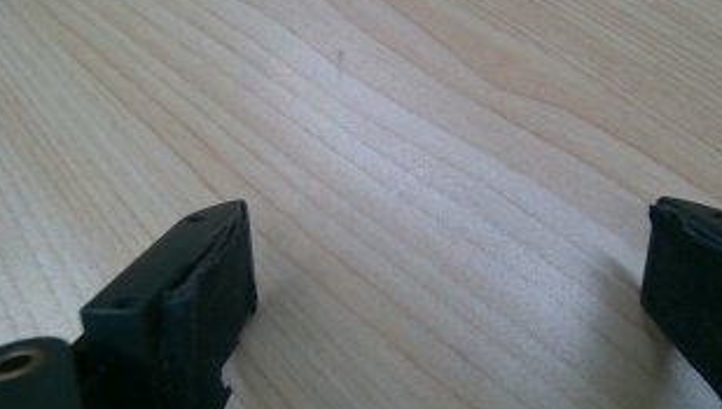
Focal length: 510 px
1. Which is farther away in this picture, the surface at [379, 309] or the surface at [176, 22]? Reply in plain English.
Ranking the surface at [379, 309] and the surface at [176, 22] by depth, the farther comes out as the surface at [176, 22].
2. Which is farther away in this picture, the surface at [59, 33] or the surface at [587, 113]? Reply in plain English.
Ranking the surface at [59, 33] and the surface at [587, 113] by depth, the farther comes out as the surface at [59, 33].
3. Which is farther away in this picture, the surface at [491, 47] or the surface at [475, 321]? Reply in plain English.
Ranking the surface at [491, 47] and the surface at [475, 321] by depth, the farther comes out as the surface at [491, 47].
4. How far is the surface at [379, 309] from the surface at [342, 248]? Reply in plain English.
The estimated distance from the surface at [342, 248] to the surface at [379, 309] is 1.6 cm.
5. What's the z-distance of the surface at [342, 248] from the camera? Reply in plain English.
From the viewpoint of this photo, the surface at [342, 248] is 11.3 cm away.
